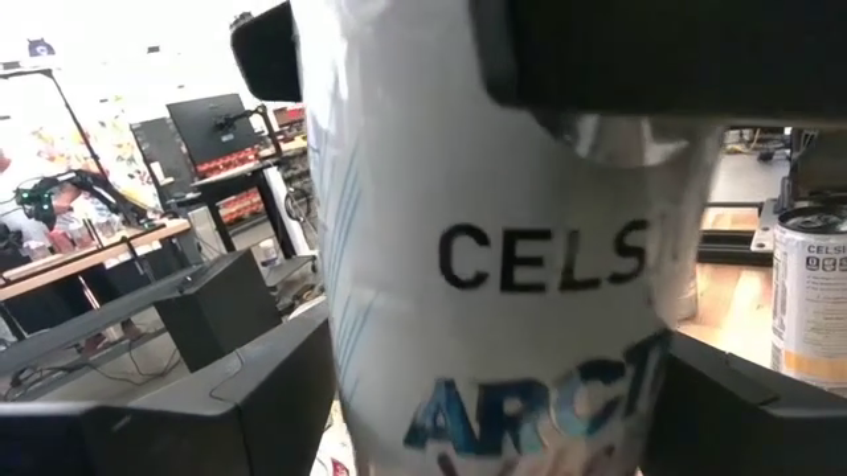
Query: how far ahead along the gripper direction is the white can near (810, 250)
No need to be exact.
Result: 19 cm
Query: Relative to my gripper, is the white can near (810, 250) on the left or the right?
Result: right
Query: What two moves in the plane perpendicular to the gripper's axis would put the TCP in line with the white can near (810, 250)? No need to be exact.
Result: right: 27 cm, down: 6 cm
